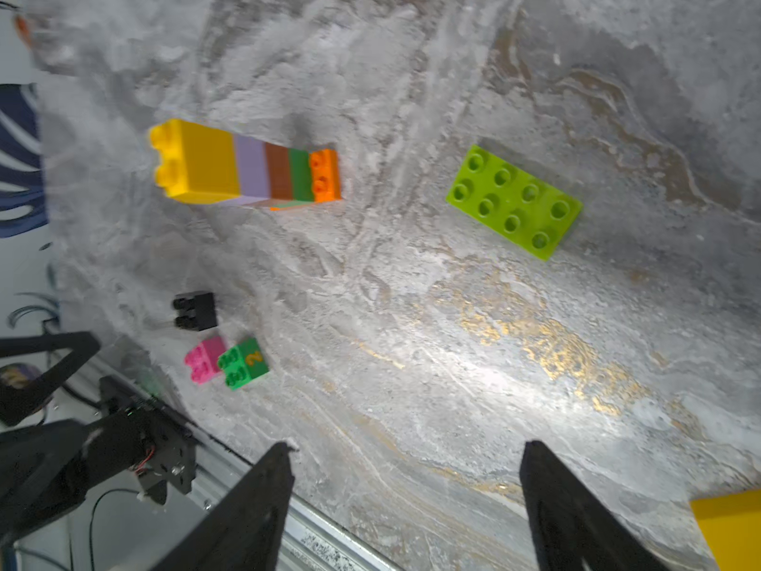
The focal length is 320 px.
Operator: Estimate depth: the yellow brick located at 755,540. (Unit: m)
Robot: About 0.134m
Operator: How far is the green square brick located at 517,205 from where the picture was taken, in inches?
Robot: About 6.6in
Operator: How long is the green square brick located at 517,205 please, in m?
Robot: About 0.063m
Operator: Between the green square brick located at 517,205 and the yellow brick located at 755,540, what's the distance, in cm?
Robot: About 16.7cm
